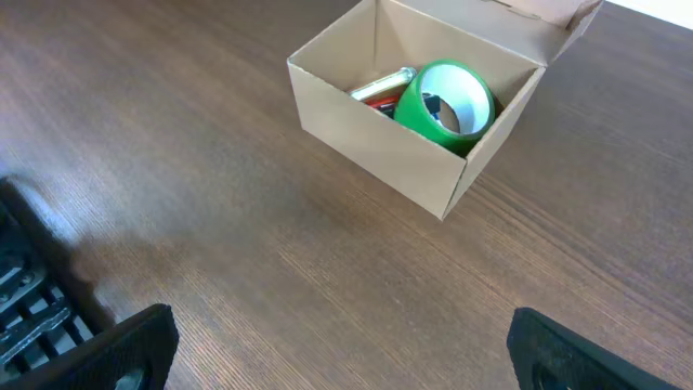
[INFO] lateral correction for the box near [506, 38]: Right
[INFO] the green tape roll sideways correction: Right by 10.6 cm
[INFO] forward reach from the gripper tips to the box: 29.9 cm
[INFO] the green tape roll approach-axis distance ahead of gripper: 31.3 cm
